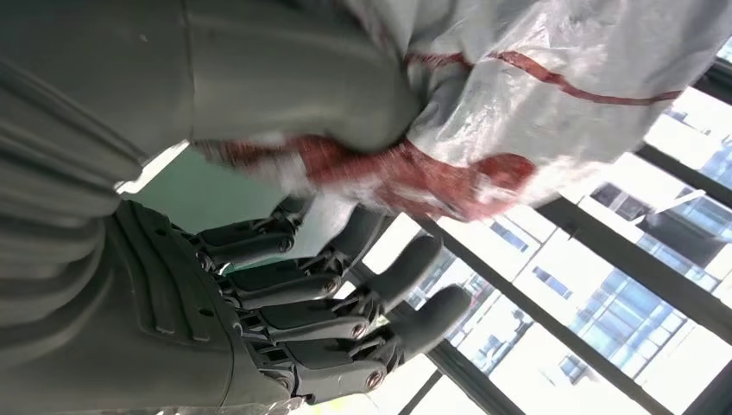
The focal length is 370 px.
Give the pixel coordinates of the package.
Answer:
(562, 86)

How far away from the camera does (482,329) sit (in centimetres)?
244.5

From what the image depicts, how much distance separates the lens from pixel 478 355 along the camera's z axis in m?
2.414

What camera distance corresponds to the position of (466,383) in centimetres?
235.8
